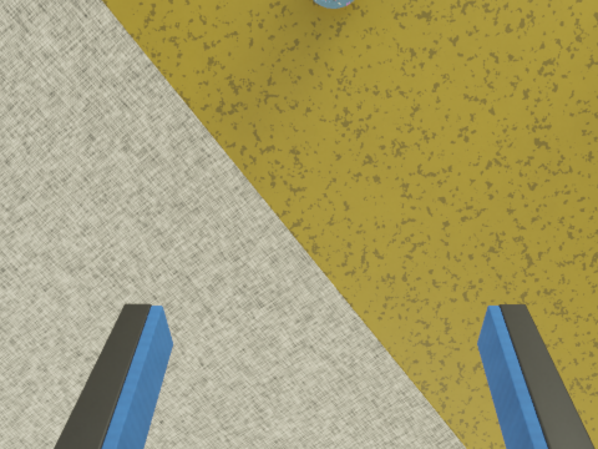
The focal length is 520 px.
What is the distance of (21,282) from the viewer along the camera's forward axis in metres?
1.502

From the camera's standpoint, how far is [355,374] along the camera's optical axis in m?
1.467

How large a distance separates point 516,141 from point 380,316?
0.686 ft

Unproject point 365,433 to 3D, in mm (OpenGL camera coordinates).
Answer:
(196, -607, -1513)

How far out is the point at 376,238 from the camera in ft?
1.629

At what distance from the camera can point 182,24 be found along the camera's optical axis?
465 millimetres

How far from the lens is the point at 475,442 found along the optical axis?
543 mm

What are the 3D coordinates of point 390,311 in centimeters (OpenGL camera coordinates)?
(9.1, -8.6, -51.4)

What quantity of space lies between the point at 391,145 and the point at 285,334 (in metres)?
1.062

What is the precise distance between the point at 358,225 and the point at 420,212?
60 mm

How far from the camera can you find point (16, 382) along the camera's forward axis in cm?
159.1

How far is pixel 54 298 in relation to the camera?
150.4 centimetres

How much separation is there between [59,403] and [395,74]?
1.537 metres

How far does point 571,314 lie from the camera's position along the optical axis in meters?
0.495

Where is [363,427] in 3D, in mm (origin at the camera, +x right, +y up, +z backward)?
(188, -587, -1509)

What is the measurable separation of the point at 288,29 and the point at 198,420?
1.364m

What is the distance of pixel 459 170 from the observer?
47.1cm
